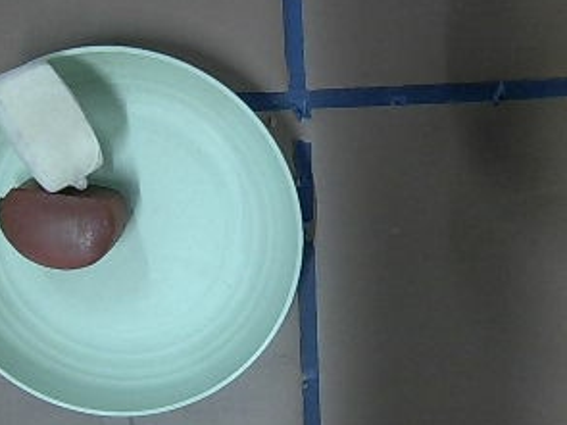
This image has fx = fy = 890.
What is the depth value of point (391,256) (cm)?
49.5 centimeters
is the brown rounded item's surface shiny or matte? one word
Shiny
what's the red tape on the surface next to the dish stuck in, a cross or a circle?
The tape is blue, in a cross.
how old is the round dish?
Can't tell its age from a photo.
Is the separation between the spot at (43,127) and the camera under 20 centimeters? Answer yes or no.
No
